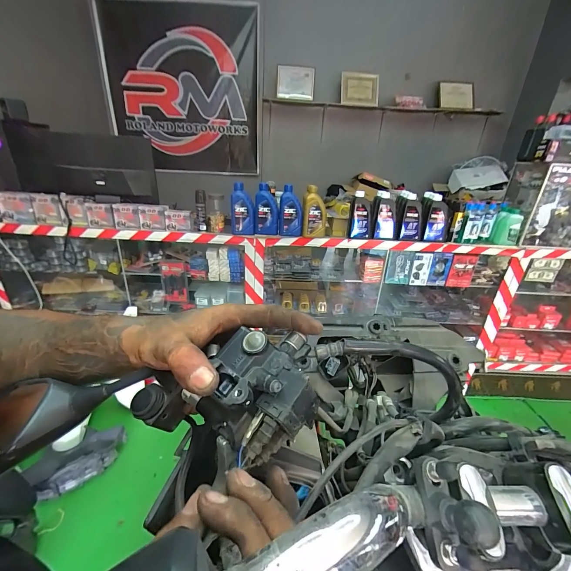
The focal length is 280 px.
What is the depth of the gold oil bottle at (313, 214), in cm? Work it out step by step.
Endpoints: (315, 185), (314, 237)
Actual size ≈ 25.0 cm
Size in pixels = √((315 - 314)² + (237 - 185)²) = 52 px
Distance = focal length · actual size / size in pixels = 280 · 25.0 / 52 = 134.6 cm
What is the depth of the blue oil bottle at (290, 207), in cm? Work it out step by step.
Endpoints: (290, 184), (290, 236)
Actual size ≈ 25.1 cm
Size in pixels = 236 - 184 = 52 px
Distance = focal length · actual size / size in pixels = 280 · 25.1 / 52 = 135.2 cm
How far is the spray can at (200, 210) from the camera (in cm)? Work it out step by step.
Endpoints: (199, 189), (201, 231)
Actual size ≈ 20.9 cm
Size in pixels = √((201 - 199)² + (231 - 189)²) = 42 px
Distance = focal length · actual size / size in pixels = 280 · 20.9 / 42 = 139.3 cm
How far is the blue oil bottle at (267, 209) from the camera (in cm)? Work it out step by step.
Endpoints: (266, 182), (266, 235)
Actual size ≈ 25.6 cm
Size in pixels = 235 - 182 = 53 px
Distance = focal length · actual size / size in pixels = 280 · 25.6 / 53 = 135.2 cm
